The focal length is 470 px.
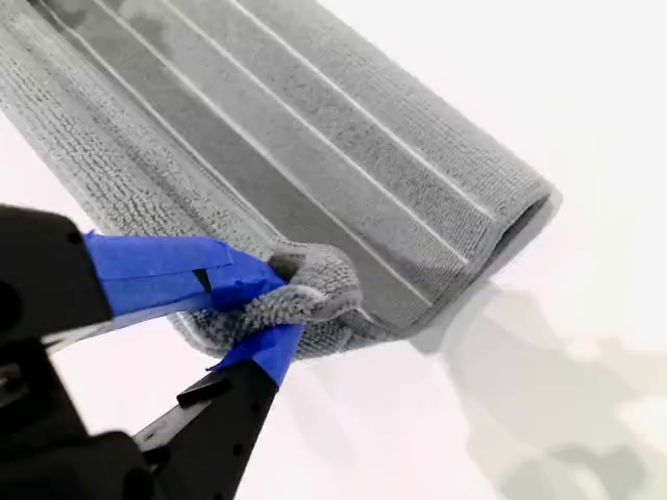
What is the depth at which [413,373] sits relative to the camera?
21.1 centimetres

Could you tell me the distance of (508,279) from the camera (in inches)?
6.97

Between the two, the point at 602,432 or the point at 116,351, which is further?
the point at 116,351

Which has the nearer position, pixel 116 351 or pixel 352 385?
pixel 352 385

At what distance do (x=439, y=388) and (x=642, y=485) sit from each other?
78mm

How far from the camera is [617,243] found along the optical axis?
6.03 inches

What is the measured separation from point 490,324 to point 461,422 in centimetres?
4.9

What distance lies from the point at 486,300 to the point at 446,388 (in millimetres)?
45

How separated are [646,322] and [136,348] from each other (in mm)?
310

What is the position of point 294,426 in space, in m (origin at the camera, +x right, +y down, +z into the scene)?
(-0.024, 0.099, 0.263)

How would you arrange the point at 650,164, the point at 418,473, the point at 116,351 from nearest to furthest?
1. the point at 650,164
2. the point at 418,473
3. the point at 116,351

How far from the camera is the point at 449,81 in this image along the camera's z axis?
6.72 inches

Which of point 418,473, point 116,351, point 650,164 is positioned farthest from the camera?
point 116,351

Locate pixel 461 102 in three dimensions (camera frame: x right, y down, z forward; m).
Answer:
(0.045, -0.053, 0.172)

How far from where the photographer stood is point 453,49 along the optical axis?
167mm

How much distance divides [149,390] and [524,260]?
0.282m

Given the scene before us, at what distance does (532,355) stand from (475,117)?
91 mm

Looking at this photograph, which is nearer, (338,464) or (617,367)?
(617,367)

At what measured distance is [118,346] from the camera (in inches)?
13.81

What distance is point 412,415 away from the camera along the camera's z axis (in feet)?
0.710

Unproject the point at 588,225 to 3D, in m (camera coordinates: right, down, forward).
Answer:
(0.083, -0.008, 0.157)

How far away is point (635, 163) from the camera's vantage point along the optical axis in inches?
5.72

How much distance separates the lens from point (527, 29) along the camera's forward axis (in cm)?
15.3
